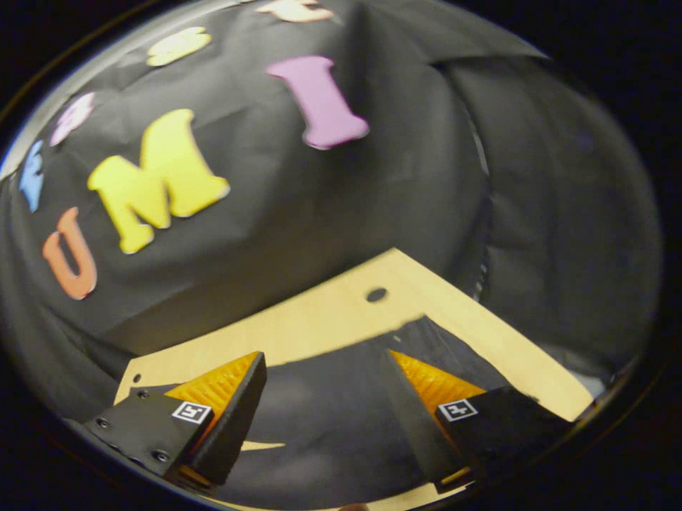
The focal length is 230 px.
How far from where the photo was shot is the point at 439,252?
676mm

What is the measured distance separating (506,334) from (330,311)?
375mm

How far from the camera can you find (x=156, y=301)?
0.48m

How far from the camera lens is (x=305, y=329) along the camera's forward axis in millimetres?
474

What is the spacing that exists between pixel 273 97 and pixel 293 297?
604mm

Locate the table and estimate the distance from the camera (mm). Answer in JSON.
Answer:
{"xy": [320, 323], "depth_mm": 479}

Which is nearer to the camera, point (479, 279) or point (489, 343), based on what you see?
point (489, 343)

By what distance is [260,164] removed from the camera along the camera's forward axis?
43.9cm

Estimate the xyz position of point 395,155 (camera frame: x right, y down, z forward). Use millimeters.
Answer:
(153, -309, 555)

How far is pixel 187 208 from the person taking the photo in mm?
423

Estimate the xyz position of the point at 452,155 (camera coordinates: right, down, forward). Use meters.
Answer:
(0.338, -0.339, 0.560)

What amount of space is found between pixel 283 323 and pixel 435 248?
0.51 m

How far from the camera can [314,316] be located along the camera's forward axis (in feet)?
1.67

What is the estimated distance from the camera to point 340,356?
0.37 meters

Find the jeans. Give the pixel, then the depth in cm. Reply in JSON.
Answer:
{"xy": [320, 419], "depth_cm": 25.4}

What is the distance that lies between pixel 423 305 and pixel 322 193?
362mm

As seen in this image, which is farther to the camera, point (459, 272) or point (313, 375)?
point (459, 272)

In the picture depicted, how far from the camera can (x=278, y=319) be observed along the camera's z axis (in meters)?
0.54

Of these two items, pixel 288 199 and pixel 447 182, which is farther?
pixel 447 182
